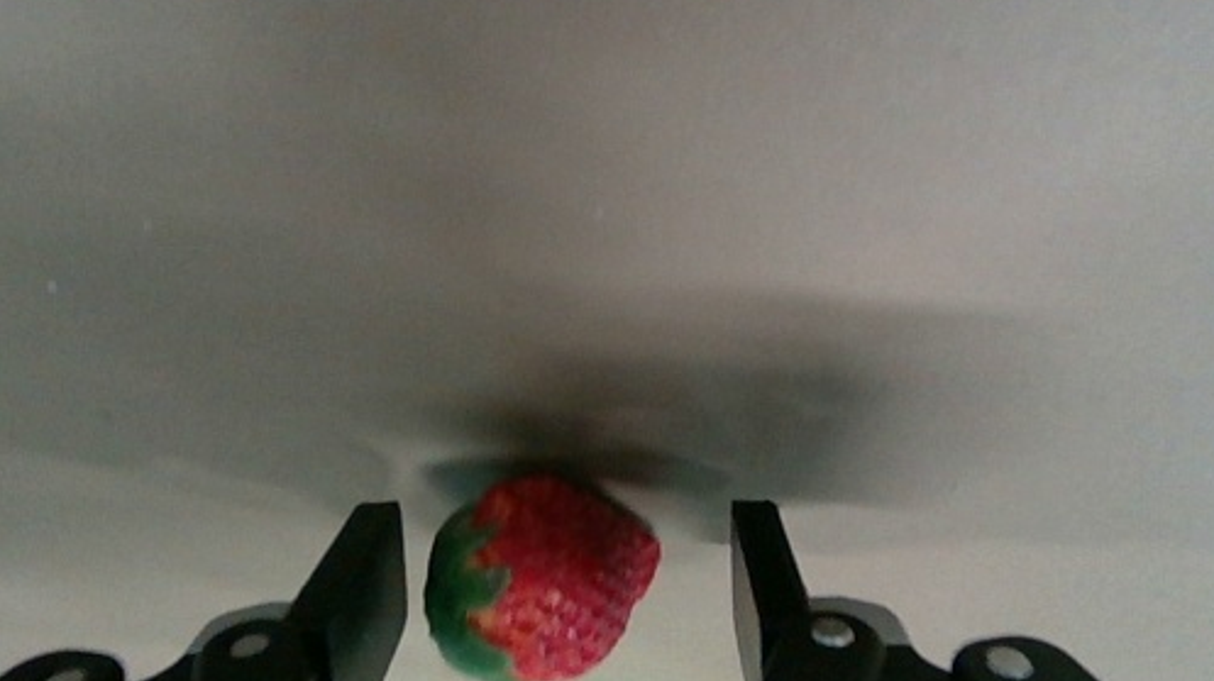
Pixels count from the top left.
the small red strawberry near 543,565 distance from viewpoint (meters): 0.141
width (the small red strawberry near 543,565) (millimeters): 33
